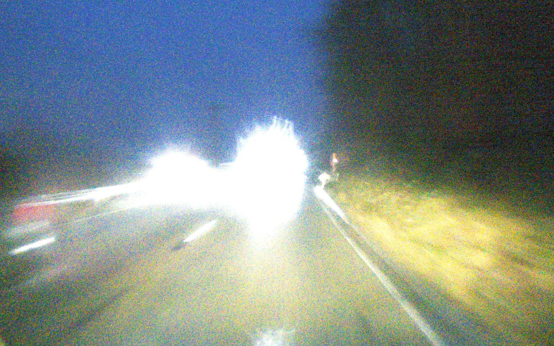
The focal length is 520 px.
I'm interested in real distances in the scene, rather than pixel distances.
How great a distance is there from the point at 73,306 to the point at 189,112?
28412 millimetres

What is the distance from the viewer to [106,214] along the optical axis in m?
16.0

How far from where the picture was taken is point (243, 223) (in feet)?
45.9

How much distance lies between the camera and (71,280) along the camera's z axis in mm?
7020

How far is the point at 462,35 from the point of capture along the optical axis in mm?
14061

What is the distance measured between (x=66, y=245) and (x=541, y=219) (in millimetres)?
6642

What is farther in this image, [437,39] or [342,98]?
[342,98]

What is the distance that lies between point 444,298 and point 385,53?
47.9ft

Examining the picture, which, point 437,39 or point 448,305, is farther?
point 437,39

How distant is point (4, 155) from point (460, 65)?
12.6m

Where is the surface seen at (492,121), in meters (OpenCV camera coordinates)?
(6.10, -1.40, 14.52)

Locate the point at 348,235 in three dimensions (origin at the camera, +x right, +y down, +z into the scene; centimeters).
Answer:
(164, 136, 1193)

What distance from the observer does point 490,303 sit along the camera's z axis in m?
5.65

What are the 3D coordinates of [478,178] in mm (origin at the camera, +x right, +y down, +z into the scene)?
(4036, 96, 10290)

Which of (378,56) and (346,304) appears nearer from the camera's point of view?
(346,304)

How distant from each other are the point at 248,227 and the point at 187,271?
566 cm

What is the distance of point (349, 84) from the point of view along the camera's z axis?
37.6 metres

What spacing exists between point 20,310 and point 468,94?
1270 centimetres

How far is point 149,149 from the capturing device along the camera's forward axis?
109ft

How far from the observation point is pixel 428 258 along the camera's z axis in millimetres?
7509

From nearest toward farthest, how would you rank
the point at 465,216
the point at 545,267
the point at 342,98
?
the point at 545,267 < the point at 465,216 < the point at 342,98

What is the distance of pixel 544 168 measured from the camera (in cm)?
865

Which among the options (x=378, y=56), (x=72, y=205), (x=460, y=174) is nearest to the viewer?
(x=72, y=205)
